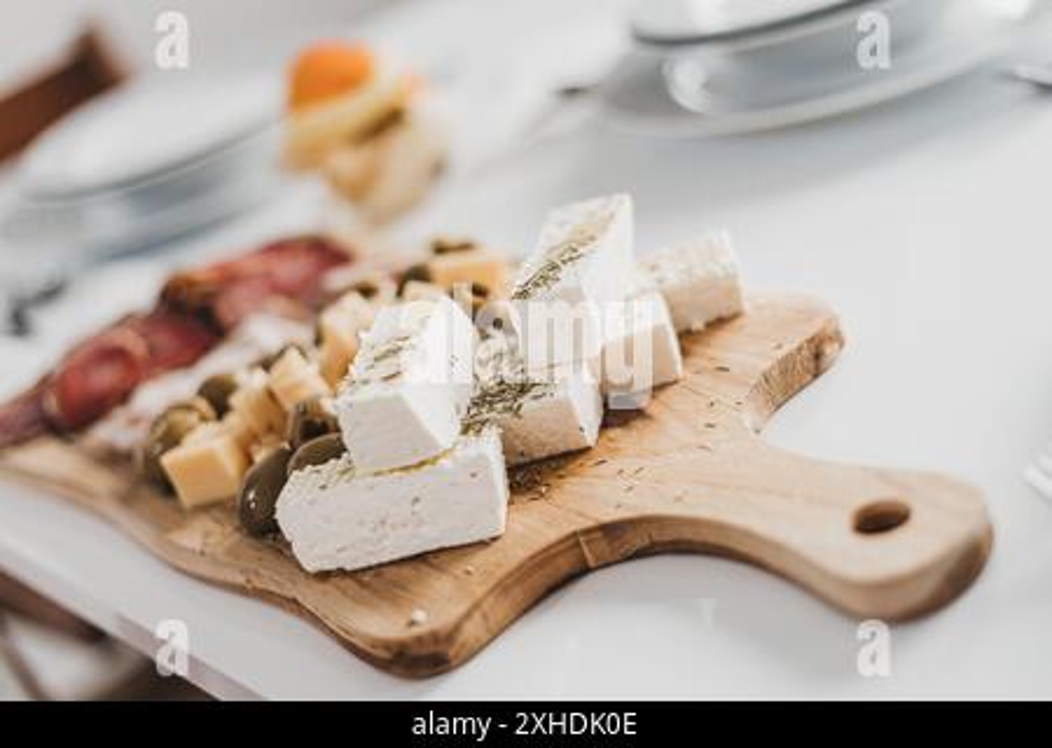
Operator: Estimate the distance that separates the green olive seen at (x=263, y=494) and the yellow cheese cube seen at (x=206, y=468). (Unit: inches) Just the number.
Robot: 1.3
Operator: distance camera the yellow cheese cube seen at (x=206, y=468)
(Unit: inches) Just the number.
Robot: 23.1
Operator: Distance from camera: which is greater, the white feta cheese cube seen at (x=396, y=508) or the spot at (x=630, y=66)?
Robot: spot at (x=630, y=66)
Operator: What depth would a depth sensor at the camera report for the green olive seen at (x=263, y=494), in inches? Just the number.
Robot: 22.1
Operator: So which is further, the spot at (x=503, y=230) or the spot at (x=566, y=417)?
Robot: spot at (x=503, y=230)
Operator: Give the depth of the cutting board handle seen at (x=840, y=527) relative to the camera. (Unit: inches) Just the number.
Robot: 19.0
